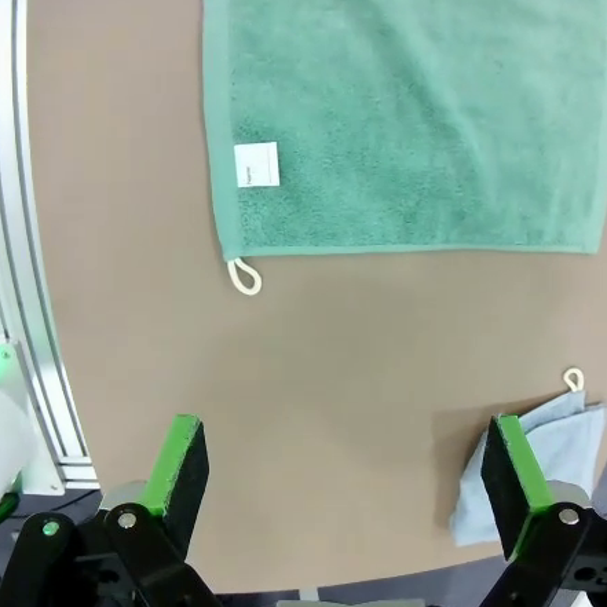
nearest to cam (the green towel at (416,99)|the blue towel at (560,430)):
green towel
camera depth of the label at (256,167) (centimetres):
35
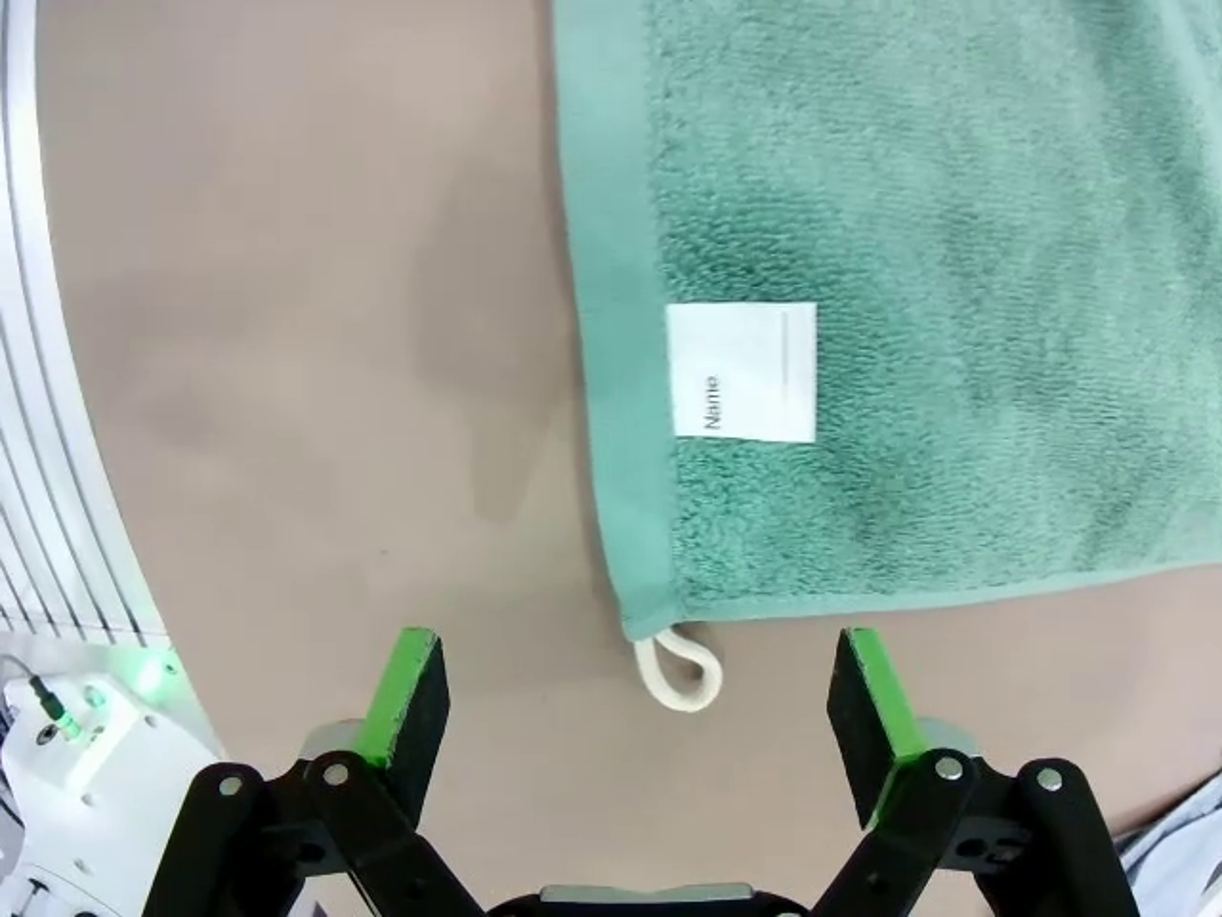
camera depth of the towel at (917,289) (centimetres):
14
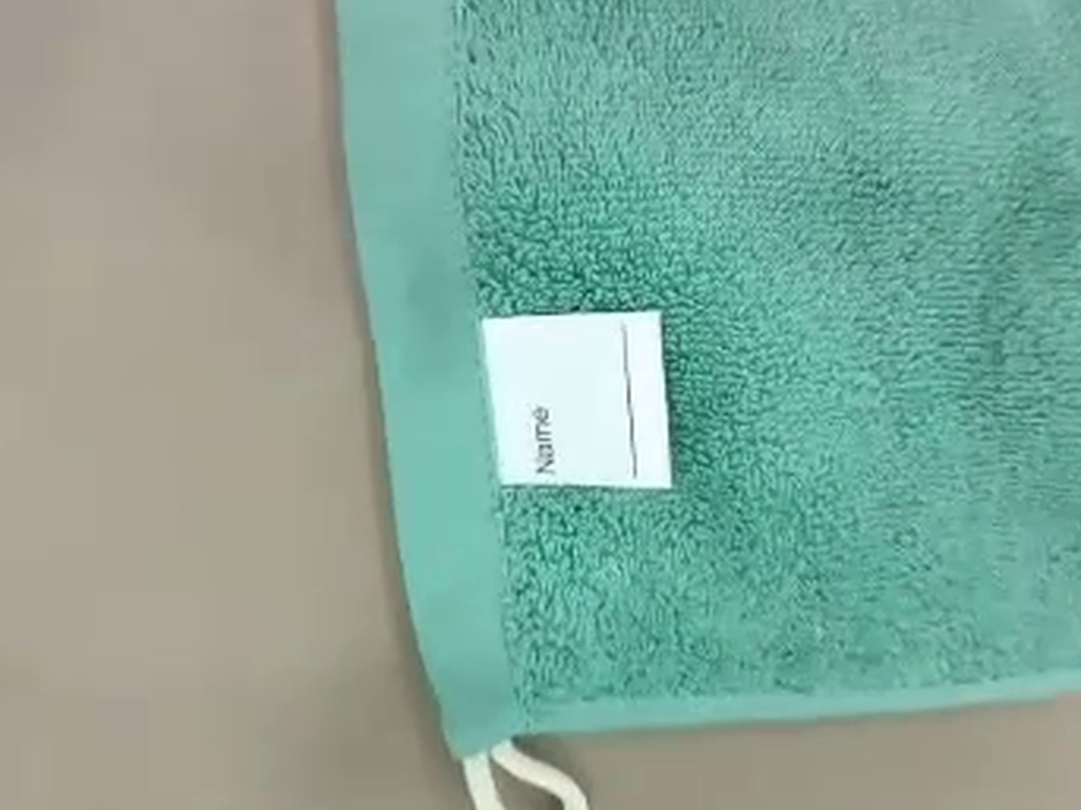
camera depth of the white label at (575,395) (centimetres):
20
